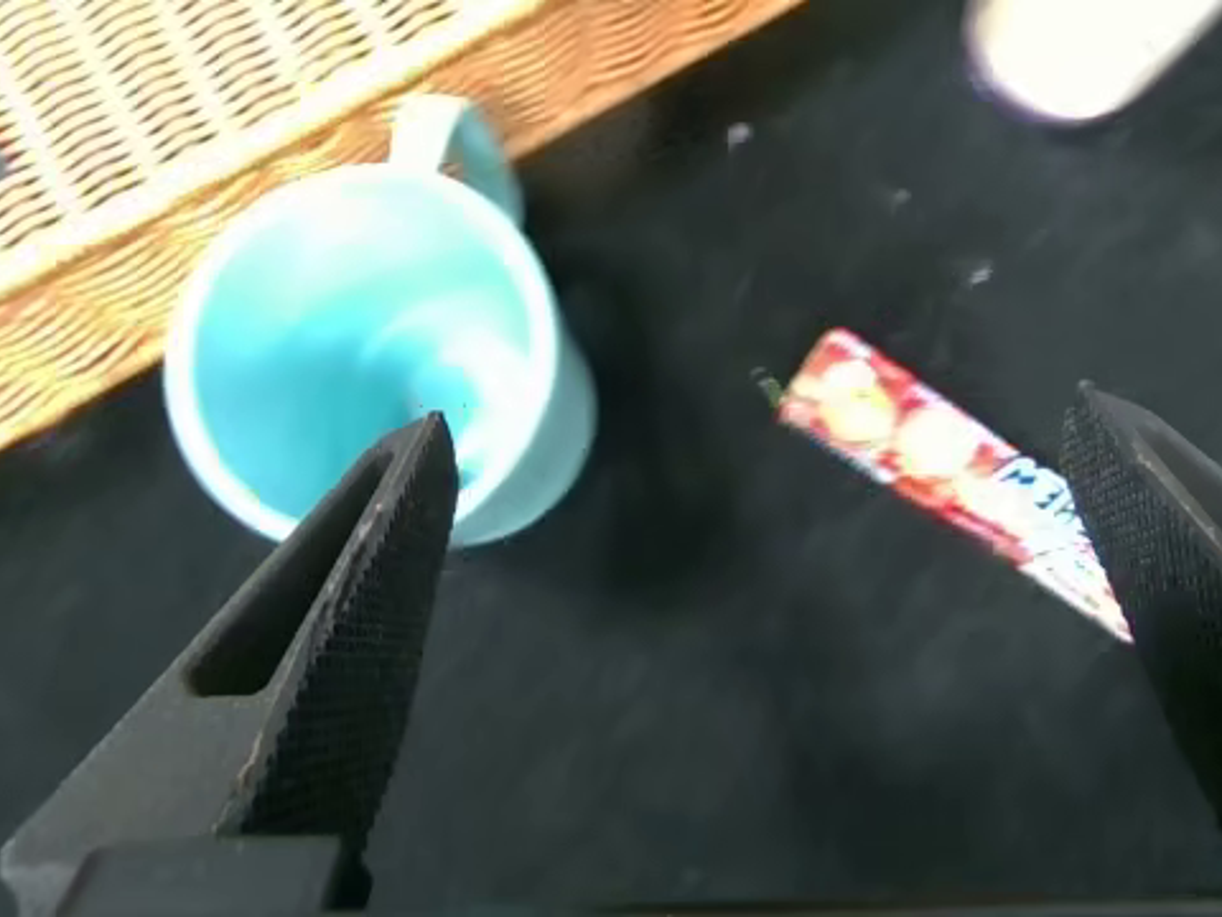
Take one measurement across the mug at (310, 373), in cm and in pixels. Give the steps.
Actual size ~ 8.2 cm
Edges: (170, 428), (548, 282)
Size in the image = sqrt((548 - 170)**2 + (428 - 282)**2) = 405 px
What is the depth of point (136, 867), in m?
0.060
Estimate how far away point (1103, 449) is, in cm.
10.5
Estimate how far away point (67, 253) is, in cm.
19.9
